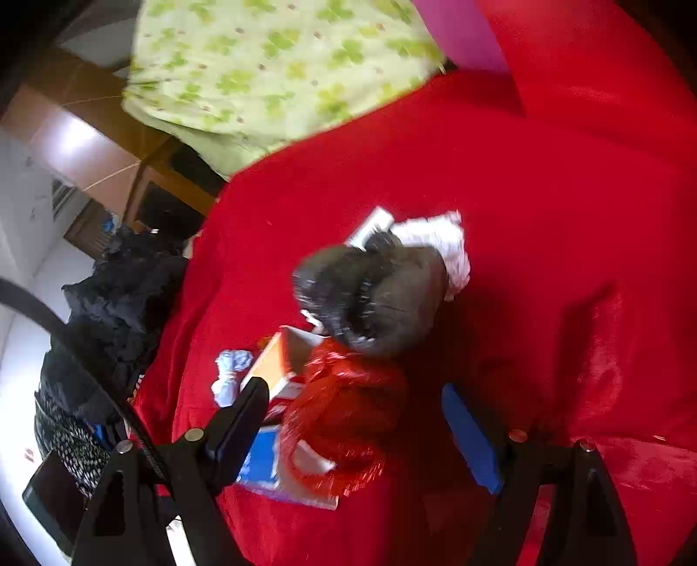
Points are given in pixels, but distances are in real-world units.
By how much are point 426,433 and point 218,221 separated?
629mm

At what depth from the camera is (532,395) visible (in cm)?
10.9

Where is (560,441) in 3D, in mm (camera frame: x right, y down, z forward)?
(100, 65, 88)

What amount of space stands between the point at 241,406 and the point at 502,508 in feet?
0.290

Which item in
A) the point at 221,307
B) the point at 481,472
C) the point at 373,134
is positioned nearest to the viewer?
the point at 481,472

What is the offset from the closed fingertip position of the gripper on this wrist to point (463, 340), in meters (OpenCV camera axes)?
(0.065, -0.017, 0.020)

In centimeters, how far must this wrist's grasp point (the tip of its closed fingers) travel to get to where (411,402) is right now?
4.7

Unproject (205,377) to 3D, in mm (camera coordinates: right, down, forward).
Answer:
(-251, 120, 397)

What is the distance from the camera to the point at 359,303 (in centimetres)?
11.3

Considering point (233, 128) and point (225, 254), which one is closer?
point (225, 254)

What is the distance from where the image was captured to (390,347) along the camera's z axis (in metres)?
0.110

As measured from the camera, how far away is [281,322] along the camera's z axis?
0.979 ft

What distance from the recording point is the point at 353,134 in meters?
0.429

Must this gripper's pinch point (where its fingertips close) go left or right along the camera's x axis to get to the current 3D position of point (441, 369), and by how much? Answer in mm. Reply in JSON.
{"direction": "right", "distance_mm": 51}

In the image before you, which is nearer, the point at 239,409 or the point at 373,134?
the point at 239,409

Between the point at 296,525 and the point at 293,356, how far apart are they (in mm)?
145

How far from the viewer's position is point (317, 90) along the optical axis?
54.3 centimetres

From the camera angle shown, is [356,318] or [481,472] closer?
[481,472]

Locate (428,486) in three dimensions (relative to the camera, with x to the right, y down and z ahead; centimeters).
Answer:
(4.2, 10.0, 12.1)

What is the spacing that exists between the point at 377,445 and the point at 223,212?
0.620 metres

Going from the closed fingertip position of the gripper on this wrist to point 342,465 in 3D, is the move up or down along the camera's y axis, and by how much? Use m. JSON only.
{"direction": "down", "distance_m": 0.044}

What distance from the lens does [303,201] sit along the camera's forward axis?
1.344 feet

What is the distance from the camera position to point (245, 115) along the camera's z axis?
59.5cm

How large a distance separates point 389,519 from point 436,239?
0.162 metres

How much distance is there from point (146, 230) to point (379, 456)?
4.122 ft

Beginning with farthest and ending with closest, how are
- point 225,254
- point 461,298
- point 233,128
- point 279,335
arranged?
point 233,128 → point 225,254 → point 279,335 → point 461,298

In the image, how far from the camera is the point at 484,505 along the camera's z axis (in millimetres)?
96
